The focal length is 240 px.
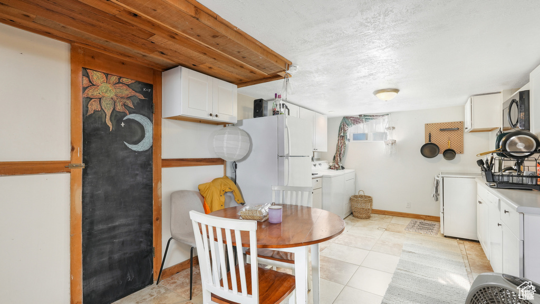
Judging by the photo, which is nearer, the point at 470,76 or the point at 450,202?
the point at 470,76

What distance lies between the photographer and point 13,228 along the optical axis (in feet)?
5.49

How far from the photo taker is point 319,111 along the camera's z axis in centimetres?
512

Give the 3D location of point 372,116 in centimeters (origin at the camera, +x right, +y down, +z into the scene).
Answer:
(230, -80, 532)

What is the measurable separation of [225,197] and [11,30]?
2356mm

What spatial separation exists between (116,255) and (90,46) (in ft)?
6.06

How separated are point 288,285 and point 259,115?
2.29 m

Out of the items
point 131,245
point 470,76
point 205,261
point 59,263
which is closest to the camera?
point 205,261

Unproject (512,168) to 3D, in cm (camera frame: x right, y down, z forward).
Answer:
(286, 19, 279)

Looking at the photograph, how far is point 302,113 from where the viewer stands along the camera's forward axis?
4.38m

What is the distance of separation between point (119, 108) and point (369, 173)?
4.93 meters

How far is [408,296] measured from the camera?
221cm

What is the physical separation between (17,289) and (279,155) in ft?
8.01

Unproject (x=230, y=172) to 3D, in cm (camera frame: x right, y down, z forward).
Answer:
(-56, 28, 331)

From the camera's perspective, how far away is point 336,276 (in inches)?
101

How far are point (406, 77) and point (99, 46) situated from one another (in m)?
3.21

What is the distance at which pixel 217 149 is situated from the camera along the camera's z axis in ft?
8.81

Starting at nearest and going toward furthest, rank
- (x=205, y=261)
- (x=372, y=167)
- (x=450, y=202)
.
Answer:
1. (x=205, y=261)
2. (x=450, y=202)
3. (x=372, y=167)

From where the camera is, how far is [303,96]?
376 centimetres

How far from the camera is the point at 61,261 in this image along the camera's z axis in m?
1.88

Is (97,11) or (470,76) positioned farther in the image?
(470,76)

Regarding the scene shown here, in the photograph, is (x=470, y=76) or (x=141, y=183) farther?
(x=470, y=76)

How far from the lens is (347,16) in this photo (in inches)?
64.4
